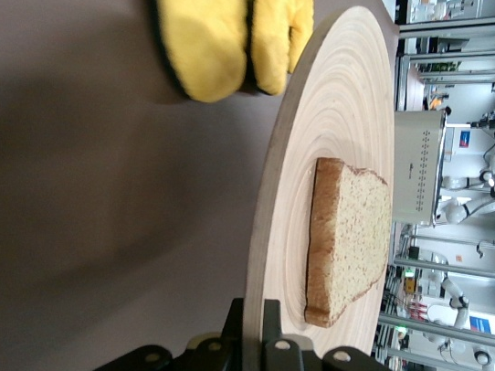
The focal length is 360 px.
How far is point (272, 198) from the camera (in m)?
0.128
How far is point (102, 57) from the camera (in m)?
0.176
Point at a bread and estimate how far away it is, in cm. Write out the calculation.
Position in the image: (351, 202)
Endpoints: (342, 313), (355, 168)
Apparent size = sqrt((355 - 342)^2 + (313 - 168)^2) = 146 px
Actual size ≈ 9.5 cm
Depth = focal length * actual size / apparent size = 360 * 9.5 / 146 = 23.4 cm
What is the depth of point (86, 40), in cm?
16.7
